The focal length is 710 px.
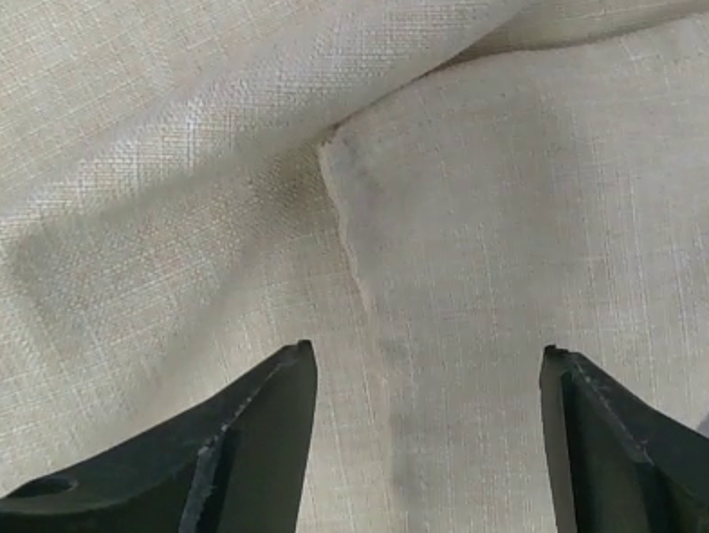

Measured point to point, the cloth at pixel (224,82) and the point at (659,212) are 0.103 meters apart.
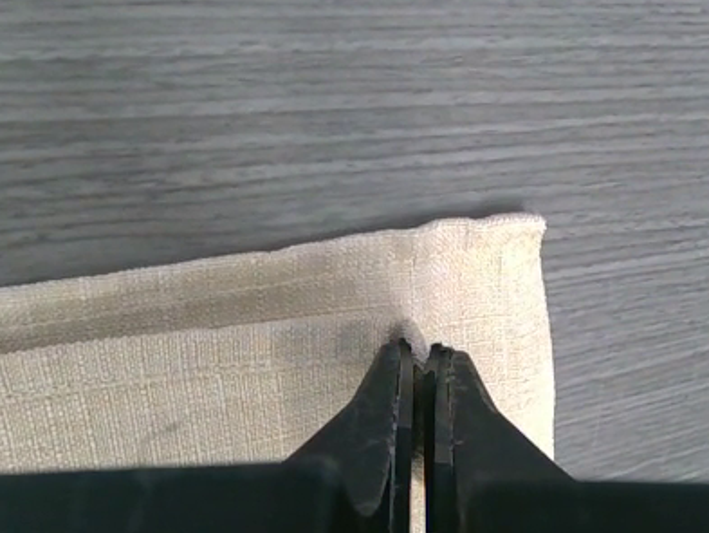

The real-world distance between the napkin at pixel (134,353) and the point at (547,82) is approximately 0.114 meters.
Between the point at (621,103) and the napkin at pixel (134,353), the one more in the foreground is the napkin at pixel (134,353).
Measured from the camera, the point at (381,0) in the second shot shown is 0.157 meters away.
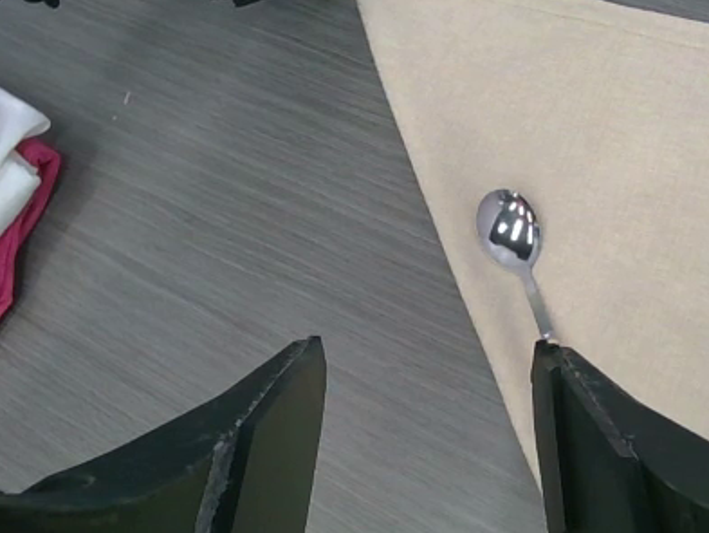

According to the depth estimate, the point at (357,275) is 0.446 meters from the camera.
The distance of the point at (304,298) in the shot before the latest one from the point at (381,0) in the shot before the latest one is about 0.068 meters.
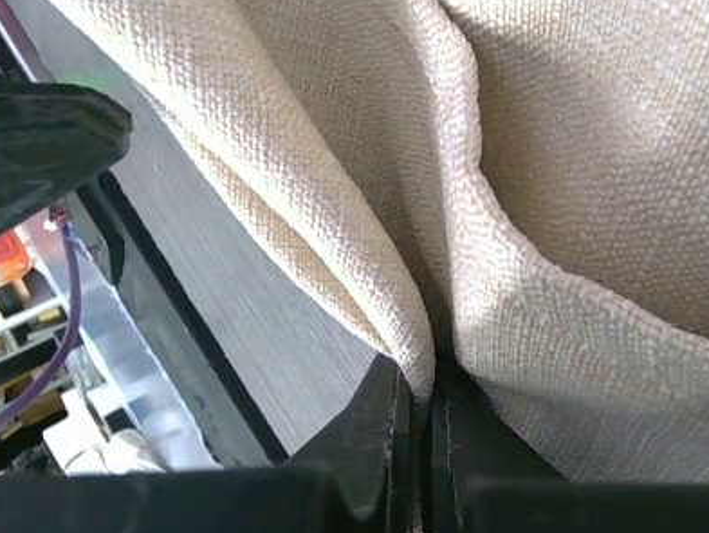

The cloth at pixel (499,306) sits 0.096 meters from the camera.
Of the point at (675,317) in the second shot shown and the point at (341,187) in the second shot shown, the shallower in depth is the point at (341,187) in the second shot shown.
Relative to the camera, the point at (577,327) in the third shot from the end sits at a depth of 0.185 meters.
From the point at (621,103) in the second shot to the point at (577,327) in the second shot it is 0.060 meters.
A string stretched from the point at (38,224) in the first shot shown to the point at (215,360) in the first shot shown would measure 0.051 meters.
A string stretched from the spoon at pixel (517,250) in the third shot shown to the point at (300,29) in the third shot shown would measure 0.240 meters.
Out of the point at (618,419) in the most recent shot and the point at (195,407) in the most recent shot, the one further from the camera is the point at (195,407) in the most recent shot.
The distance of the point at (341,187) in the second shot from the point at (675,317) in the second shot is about 0.106 meters.
